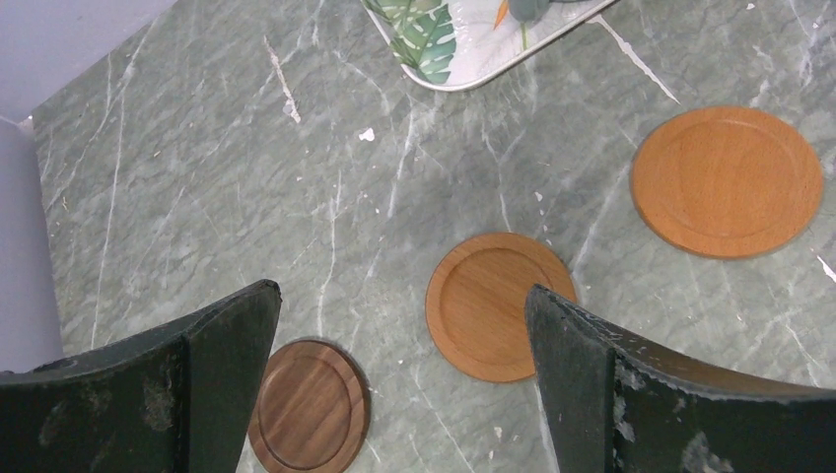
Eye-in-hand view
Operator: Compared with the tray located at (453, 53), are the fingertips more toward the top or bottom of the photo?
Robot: Bottom.
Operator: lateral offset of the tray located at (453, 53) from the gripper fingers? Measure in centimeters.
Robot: Right: 3.1 centimeters.
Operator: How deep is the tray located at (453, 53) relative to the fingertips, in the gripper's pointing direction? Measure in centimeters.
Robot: Approx. 22.2 centimeters.
